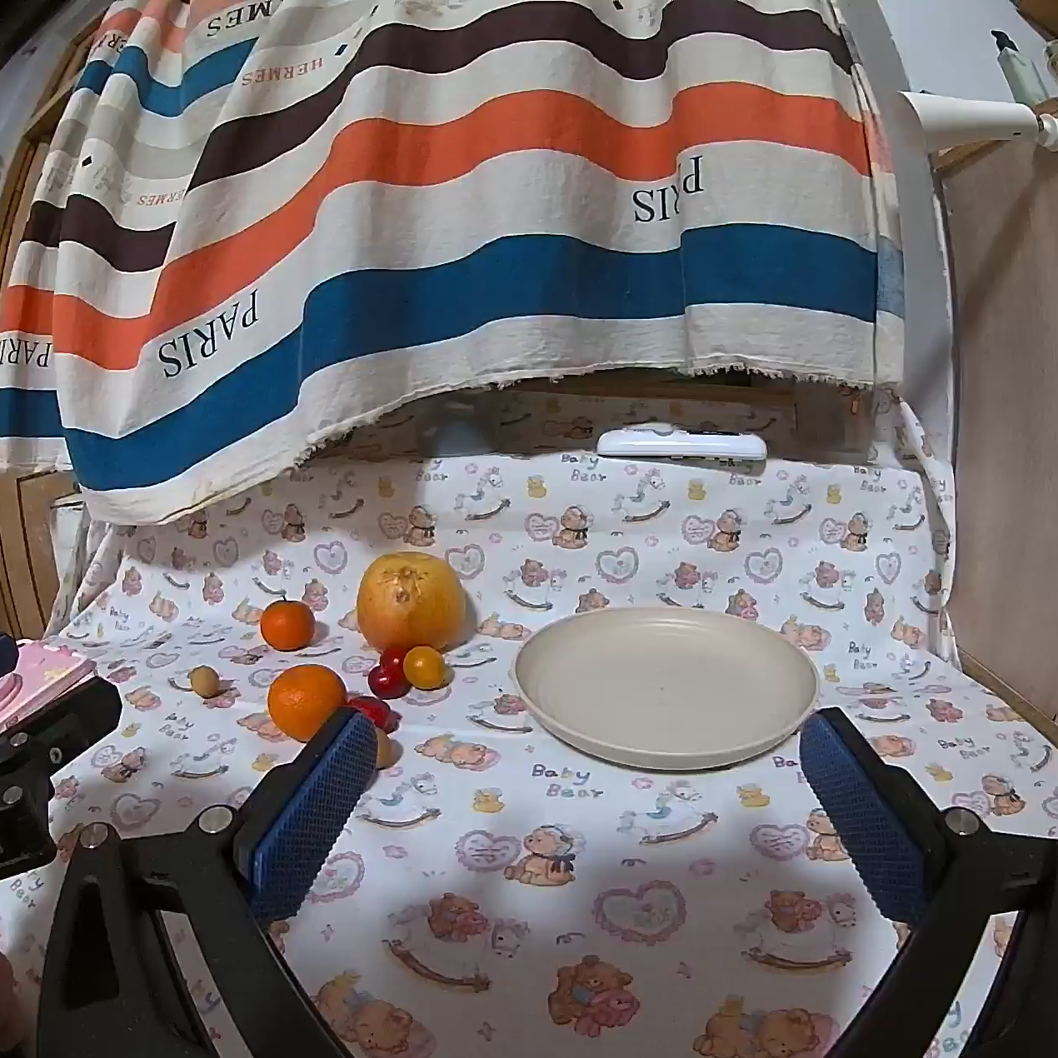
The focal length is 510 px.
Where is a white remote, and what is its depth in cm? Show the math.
Location: (682, 442)
Endpoints: (599, 438), (765, 442)
Apparent span = √((765 − 599)² + (442 − 438)²) = 166 px
Actual span ≈ 13.8 cm
Distance from the camera = focal length × actual span ÷ apparent span = 510 × 13.8 ÷ 166 = 42.4 cm
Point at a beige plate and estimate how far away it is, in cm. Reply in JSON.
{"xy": [666, 692], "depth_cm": 32.6}
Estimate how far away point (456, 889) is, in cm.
17.5
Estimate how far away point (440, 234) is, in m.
0.337
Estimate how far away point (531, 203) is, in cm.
30.7
